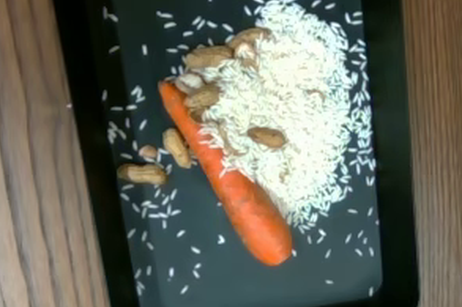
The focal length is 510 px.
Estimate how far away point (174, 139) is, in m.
0.307
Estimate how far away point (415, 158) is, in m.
0.345
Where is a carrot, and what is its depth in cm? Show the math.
Position in the image: (259, 224)
Edges: (161, 82), (284, 260)
Size in pixels = sqrt((284 - 161)**2 + (260 - 82)**2) = 216 px
Real size ~ 12.9 cm
Depth = focal length * real size / size in pixels = 510 * 12.9 / 216 = 30.5 cm
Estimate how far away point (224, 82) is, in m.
0.298
